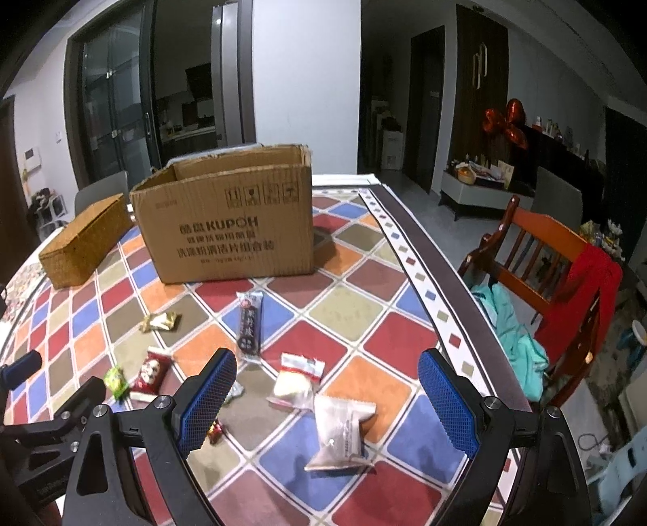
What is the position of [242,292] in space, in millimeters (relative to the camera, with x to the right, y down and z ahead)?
(-109, 17, 312)

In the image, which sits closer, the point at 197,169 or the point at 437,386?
the point at 437,386

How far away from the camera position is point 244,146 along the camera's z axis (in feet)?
2.241

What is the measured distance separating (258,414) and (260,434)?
0.063ft

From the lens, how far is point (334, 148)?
1.318 meters

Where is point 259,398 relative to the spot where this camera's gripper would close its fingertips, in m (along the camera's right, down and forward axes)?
(-0.063, 0.073, 0.075)

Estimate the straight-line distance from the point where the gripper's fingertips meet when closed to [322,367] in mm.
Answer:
113

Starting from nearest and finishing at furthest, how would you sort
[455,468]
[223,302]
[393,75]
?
[455,468] → [223,302] → [393,75]

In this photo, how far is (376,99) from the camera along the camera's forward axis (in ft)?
10.358

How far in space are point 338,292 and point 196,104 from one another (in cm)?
397.1

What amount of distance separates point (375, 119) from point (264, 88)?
2.678 m

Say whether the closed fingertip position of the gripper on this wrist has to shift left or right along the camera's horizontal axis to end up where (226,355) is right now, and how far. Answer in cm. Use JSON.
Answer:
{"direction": "left", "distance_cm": 4.6}

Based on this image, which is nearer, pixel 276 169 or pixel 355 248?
pixel 276 169

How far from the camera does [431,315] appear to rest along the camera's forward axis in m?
0.279

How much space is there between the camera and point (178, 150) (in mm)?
2704

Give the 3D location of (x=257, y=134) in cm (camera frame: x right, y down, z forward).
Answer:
(-39.7, -82.2, 121.0)

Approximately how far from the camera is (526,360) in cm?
39.4

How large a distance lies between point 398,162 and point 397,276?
11.446 ft

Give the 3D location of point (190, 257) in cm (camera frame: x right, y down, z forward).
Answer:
(-18.0, -2.8, 29.4)

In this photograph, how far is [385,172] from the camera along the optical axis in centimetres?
320.5

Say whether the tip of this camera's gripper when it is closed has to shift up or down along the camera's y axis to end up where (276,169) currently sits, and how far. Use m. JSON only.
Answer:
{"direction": "up", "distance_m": 0.149}

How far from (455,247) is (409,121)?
2117 millimetres

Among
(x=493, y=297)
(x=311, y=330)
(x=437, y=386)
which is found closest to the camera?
(x=437, y=386)

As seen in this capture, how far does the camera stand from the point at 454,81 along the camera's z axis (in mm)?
1571

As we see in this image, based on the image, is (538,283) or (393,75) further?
(393,75)

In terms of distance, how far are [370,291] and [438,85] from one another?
288.6 centimetres

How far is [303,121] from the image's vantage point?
119.6 cm
